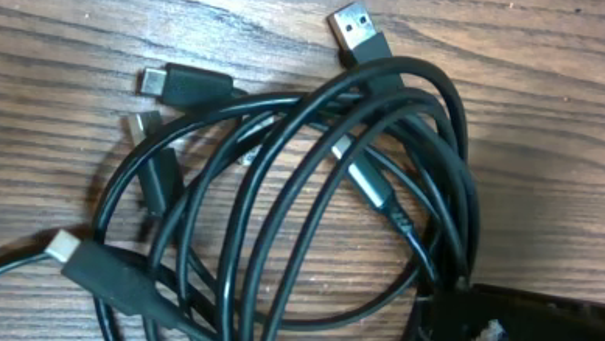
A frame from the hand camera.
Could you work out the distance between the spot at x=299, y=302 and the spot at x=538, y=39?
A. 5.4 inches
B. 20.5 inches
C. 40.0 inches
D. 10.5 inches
A.
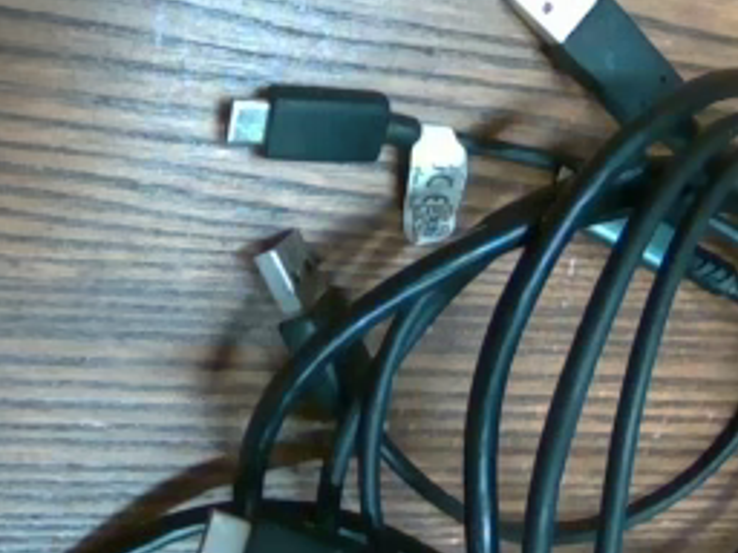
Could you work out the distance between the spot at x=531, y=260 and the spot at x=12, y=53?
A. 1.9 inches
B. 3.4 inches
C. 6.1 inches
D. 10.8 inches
B.
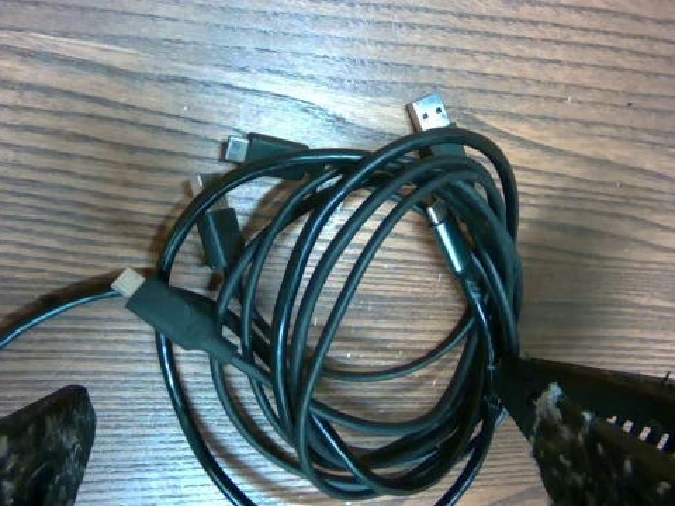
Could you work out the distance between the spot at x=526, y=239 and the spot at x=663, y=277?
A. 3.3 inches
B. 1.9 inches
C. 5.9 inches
A.
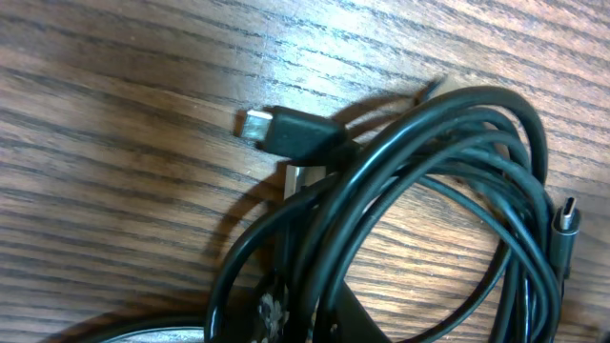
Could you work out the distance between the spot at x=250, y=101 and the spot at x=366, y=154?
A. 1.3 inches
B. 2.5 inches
A.
